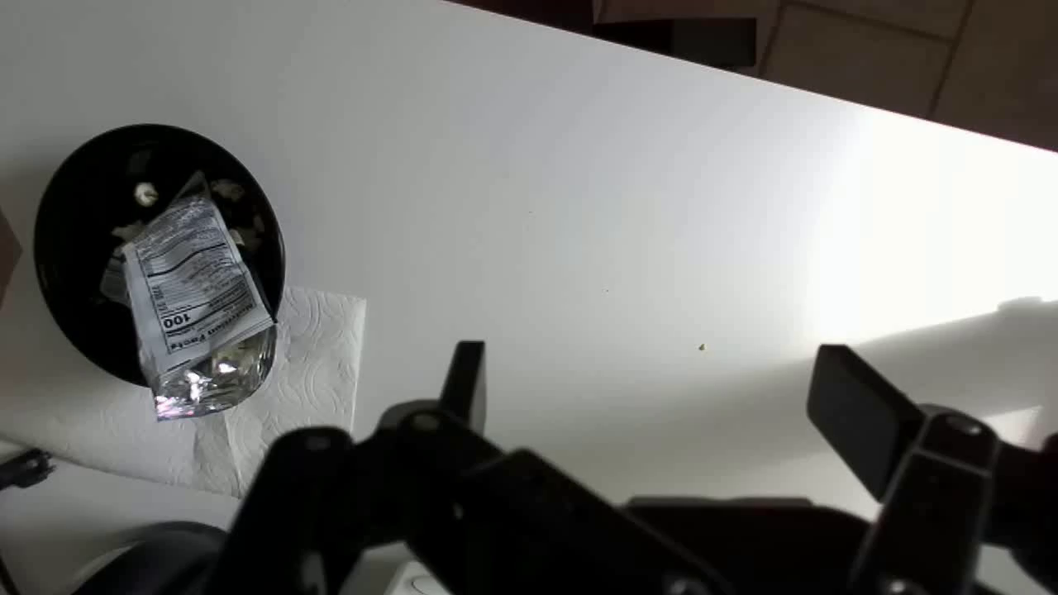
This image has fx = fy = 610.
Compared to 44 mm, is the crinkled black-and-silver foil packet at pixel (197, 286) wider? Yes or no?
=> yes
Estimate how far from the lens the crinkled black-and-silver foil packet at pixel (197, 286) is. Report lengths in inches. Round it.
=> 16 in
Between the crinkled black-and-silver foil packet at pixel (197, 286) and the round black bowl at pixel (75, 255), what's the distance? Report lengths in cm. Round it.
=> 12 cm
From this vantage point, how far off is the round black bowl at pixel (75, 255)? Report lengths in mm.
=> 454 mm
